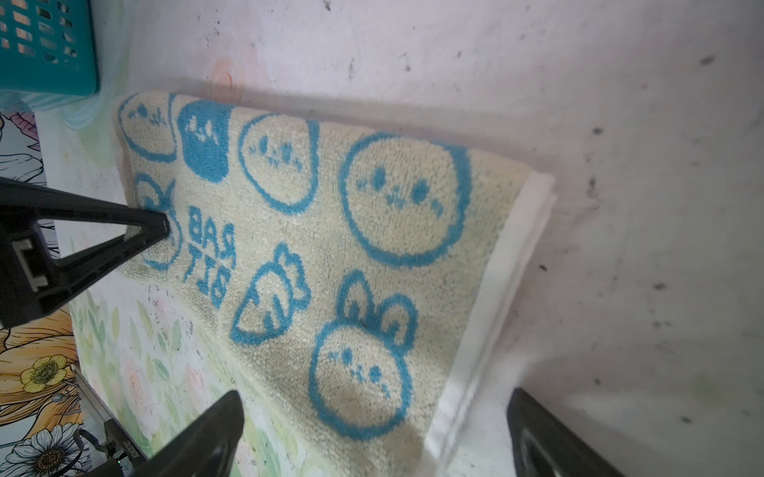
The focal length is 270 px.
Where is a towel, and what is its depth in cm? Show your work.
Position in the image: (346, 251)
Edge pixels: (282, 416), (340, 124)
Size in the image = √((340 - 282)² + (416 - 124)²) = 298 px
Real size ≈ 12.7 cm
Distance from the camera = focal length · real size / size in the image = 270 · 12.7 / 298 = 11.5 cm
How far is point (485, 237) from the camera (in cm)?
8.3
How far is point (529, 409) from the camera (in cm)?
8.1
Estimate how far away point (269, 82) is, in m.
0.140
